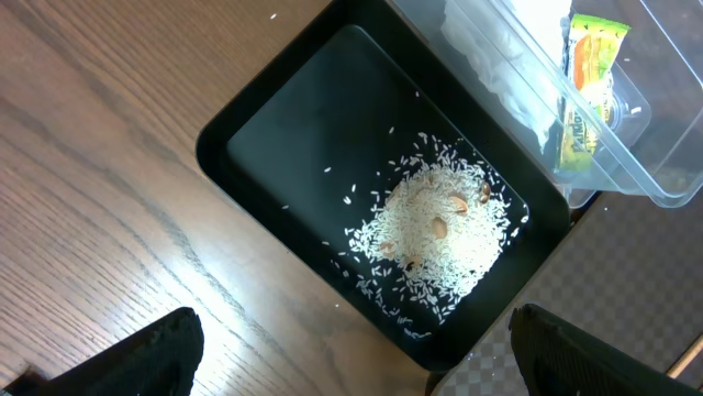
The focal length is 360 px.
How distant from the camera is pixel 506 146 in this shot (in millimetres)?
309

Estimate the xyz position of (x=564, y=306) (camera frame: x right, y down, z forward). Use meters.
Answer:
(0.209, 0.107, 0.353)

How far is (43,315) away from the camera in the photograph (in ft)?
0.885

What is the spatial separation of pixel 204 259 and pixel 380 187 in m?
0.158

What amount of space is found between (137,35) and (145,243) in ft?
0.535

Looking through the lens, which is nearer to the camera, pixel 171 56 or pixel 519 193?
pixel 171 56

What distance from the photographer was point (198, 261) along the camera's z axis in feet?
0.949

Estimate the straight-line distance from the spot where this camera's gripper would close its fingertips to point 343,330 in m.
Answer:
0.233

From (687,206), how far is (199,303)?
49.8cm

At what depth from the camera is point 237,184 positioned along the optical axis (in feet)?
0.959

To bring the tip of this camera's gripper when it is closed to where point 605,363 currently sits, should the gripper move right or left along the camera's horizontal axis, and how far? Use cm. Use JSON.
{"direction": "right", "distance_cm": 4.4}

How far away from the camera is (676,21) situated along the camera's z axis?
27.6 centimetres

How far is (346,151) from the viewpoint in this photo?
0.308m

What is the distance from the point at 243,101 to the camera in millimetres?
271

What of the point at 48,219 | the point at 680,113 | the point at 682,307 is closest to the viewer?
the point at 48,219

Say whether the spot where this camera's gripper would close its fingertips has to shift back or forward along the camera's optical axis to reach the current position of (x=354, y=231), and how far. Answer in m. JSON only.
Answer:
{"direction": "forward", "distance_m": 0.215}

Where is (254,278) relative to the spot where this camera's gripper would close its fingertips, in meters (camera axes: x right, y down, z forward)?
(-0.083, 0.033, 0.203)

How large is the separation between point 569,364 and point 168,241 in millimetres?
288

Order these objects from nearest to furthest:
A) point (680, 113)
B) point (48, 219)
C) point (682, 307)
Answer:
point (48, 219) < point (680, 113) < point (682, 307)

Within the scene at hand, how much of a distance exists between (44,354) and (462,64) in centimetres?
39.6

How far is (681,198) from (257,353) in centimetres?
34.3

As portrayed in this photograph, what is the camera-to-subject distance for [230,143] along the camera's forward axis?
291 mm

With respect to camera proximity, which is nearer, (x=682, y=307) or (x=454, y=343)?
(x=454, y=343)

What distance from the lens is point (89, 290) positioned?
0.275 meters

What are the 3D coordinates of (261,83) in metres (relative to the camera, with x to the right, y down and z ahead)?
(-0.070, -0.089, 0.272)

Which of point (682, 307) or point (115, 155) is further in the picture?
point (682, 307)

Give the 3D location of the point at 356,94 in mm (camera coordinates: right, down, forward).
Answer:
(2, -91, 309)
